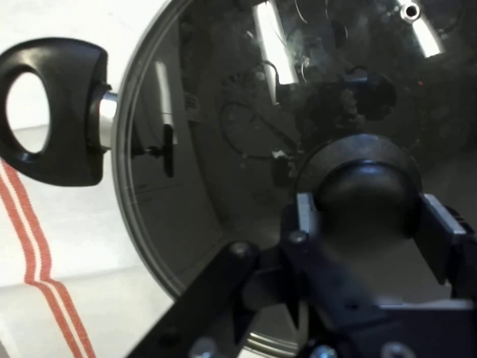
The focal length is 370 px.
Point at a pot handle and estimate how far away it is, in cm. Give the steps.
Location: (69, 114)
Edge pixels: (35, 179), (57, 37)
Size in pixels = √((57 − 35)² + (179 − 37)²) = 144 px
True size ≈ 8.2 cm
Depth = focal length × true size / size in pixels = 370 × 8.2 / 144 = 21.1 cm
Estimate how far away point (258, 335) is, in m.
0.235
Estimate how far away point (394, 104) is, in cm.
20.2
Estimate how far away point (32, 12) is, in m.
0.287
